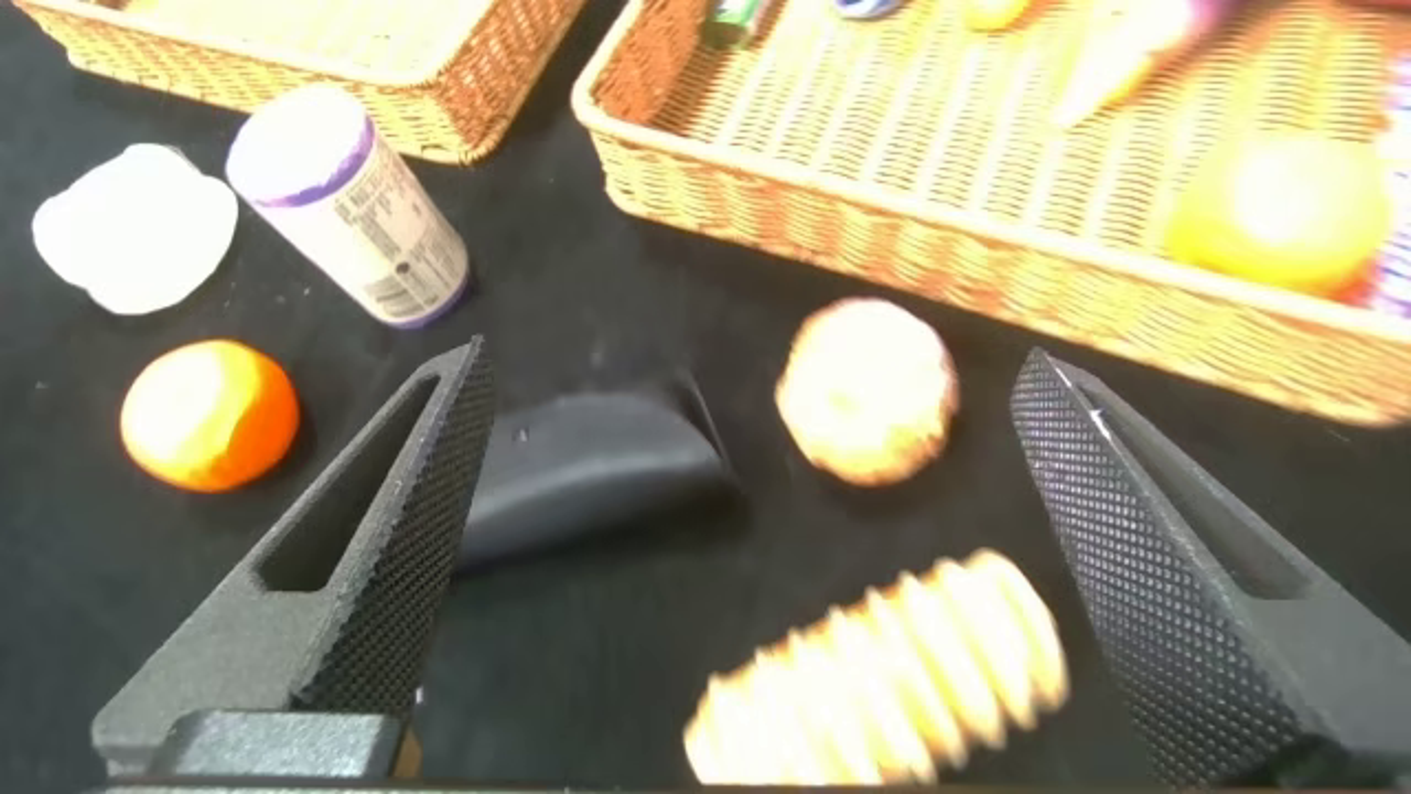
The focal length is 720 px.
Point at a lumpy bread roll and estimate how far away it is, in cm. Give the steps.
Position in the image: (869, 389)
Opposite edges: (829, 471), (908, 313)
Size in the image = sqrt((908 - 829)**2 + (471 - 313)**2) = 177 px
Actual size ~ 7.4 cm
Distance = focal length * actual size / size in the image = 720 * 7.4 / 177 = 30.1 cm
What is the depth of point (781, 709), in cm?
26.2
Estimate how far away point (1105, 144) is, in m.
0.37
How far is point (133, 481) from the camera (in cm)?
38.7
